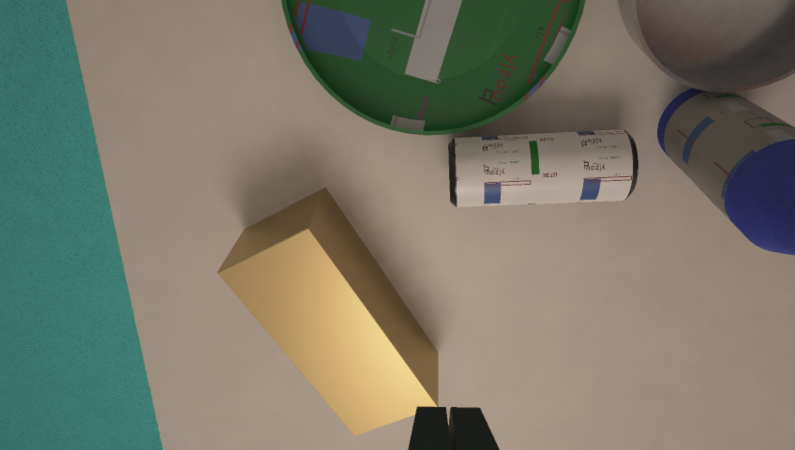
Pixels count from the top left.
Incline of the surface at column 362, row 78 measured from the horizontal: 22°
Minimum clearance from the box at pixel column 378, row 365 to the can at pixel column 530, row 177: 3.7 inches
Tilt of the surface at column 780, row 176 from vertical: 25°
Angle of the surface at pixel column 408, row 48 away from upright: 90°
